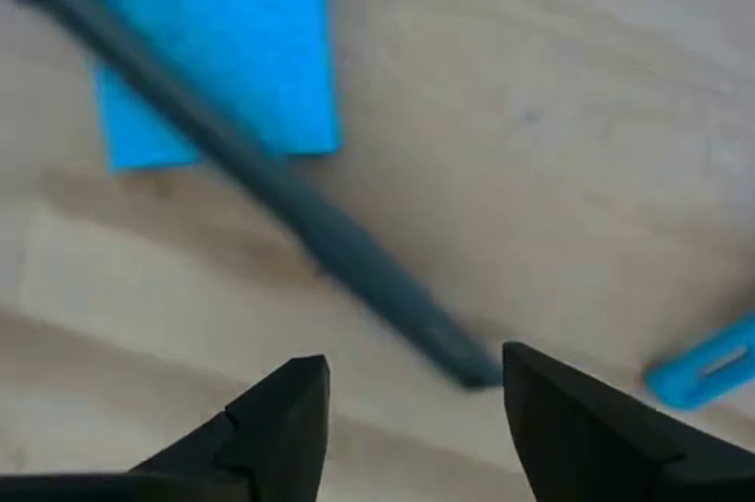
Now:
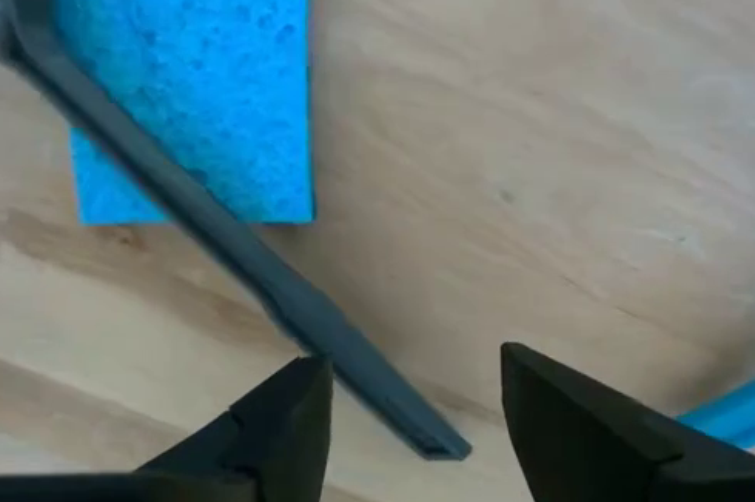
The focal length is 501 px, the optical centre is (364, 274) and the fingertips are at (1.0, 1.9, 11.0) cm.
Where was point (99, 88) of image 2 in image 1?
[117, 17]
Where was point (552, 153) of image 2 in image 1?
[575, 70]
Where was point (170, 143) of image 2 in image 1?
[194, 78]
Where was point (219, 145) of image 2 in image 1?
[242, 76]
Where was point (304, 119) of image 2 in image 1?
[326, 42]
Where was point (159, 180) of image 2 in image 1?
[186, 118]
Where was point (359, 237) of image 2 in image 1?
[387, 164]
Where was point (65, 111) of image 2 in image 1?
[89, 48]
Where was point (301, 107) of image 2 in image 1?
[323, 30]
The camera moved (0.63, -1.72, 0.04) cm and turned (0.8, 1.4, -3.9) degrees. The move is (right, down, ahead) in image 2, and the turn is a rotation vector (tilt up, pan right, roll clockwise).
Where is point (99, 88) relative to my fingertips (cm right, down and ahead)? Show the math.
In image 1: (117, 17)
Lens distortion: small
Corrected for the turn = (117, 17) rotated by (-0.8, -1.4, 3.9) degrees = (121, 6)
Disparity in y = 6 - 88 = -82 px
Pixels from centre = 6 - 274 = -268 px
Depth = (focal length · move down - pixels from centre · move ahead) / disparity = (501 · (-1.72) - (-268) · 0.04) / (-82) = (-861.72 - (-10.72)) / (-82) = -851 / (-82) = 10.4 cm
Right of the camera = (x - centre x) · depth / focal length = (99 - 364) · 10.4 / 501 = -5.5 cm
Down from the camera = (y - centre y) · depth / focal length = (88 - 274) · 10.4 / 501 = -3.9 cm
From the fingertips = (right, down, depth) - fingertips = (-5.5, -3.9, 10.4) - (1.0, 1.9, 11.0) = (-6.5, -5.8, -0.6) cm
Is that point where the fingertips would close? no
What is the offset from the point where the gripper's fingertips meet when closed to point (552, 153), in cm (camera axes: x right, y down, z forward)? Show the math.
In image 1: (575, 70)
Lens distortion: small
Corrected for the turn = (575, 70) rotated by (-0.8, -1.4, 3.9) degrees = (573, 94)
Disparity in y = 94 - 153 = -59 px
Pixels from centre = 94 - 274 = -180 px
Depth = (focal length · move down - pixels from centre · move ahead) / disparity = (501 · (-1.72) - (-180) · 0.04) / (-59) = (-861.72 - (-7.2)) / (-59) = -854.52 / (-59) = 14.5 cm
Right of the camera = (x - centre x) · depth / focal length = (552 - 364) · 14.5 / 501 = 5.4 cm
Down from the camera = (y - centre y) · depth / focal length = (153 - 274) · 14.5 / 501 = -3.5 cm
From the fingertips = (right, down, depth) - fingertips = (5.4, -3.5, 14.5) - (1.0, 1.9, 11.0) = (4.4, -5.4, 3.5) cm
Is that point where the fingertips would close? no
